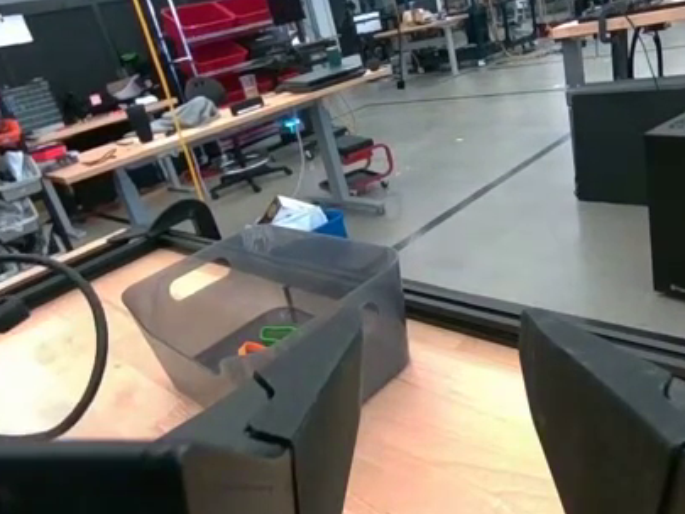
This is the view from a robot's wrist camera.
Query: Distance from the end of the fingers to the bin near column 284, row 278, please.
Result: The gap is 0.402 m.
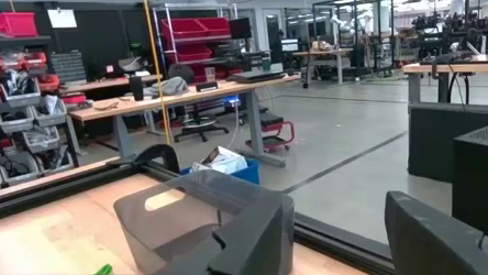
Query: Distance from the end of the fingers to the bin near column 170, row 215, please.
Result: The gap is 0.412 m.
